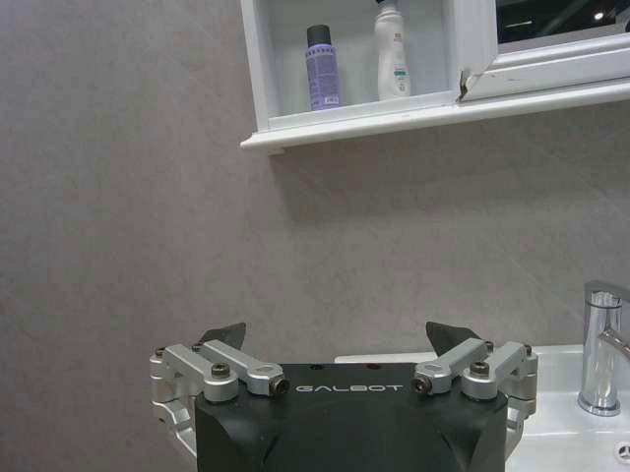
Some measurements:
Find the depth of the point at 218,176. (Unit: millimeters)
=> 651 millimeters
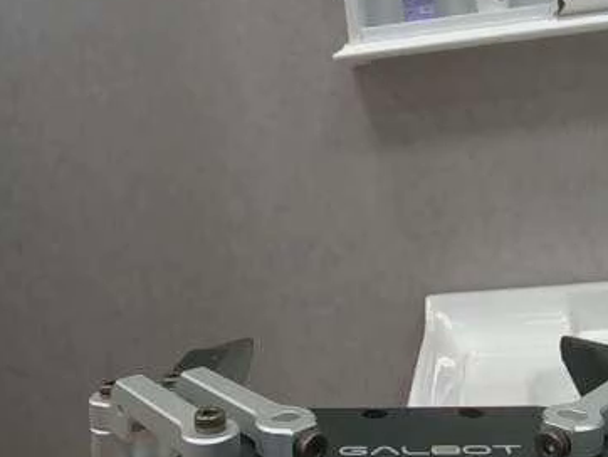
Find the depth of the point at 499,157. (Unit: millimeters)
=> 691 millimeters
